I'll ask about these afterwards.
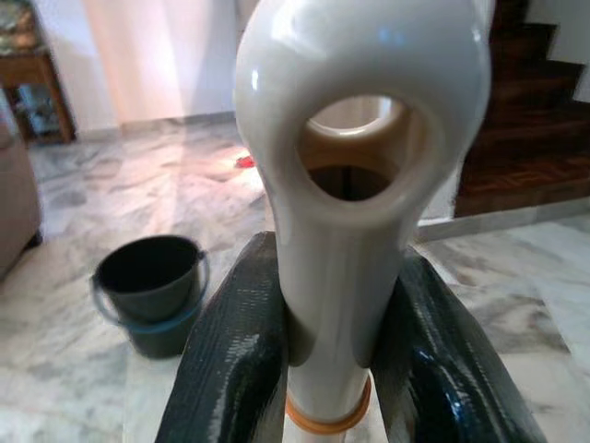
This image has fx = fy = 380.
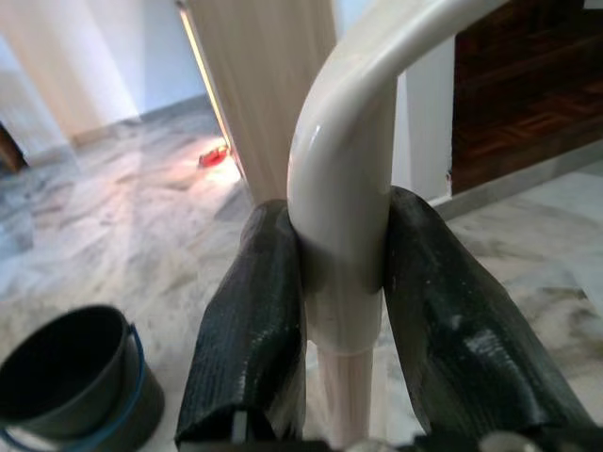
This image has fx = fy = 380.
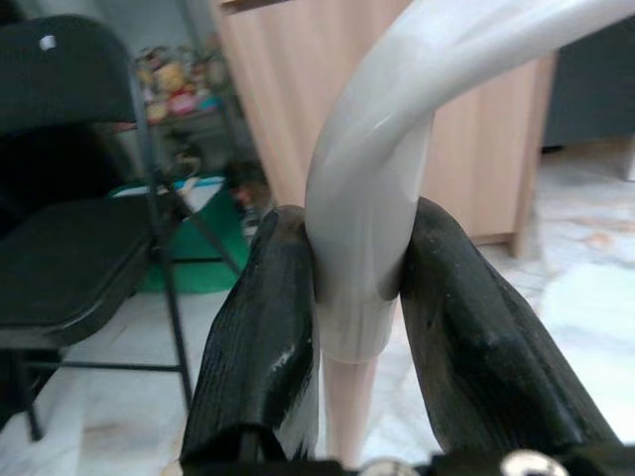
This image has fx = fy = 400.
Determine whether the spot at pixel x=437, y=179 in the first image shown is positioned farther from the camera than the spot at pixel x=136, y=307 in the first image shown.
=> No.
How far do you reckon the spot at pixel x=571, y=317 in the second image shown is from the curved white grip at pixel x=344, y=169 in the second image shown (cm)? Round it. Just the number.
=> 103
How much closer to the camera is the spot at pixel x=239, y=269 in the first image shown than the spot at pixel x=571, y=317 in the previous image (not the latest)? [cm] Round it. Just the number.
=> 80
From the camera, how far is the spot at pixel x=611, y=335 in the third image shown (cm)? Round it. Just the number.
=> 85
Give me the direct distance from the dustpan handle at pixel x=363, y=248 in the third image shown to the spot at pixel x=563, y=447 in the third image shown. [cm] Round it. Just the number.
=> 4
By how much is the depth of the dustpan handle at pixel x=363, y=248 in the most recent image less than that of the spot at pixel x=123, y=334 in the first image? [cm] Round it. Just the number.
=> 104
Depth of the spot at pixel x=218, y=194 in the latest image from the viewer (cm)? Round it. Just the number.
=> 107
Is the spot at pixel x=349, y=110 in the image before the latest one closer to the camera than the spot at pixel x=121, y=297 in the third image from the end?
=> Yes.
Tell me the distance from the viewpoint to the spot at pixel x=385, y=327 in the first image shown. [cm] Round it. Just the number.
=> 8
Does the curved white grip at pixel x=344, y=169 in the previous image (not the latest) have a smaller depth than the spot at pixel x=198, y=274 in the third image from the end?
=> Yes.
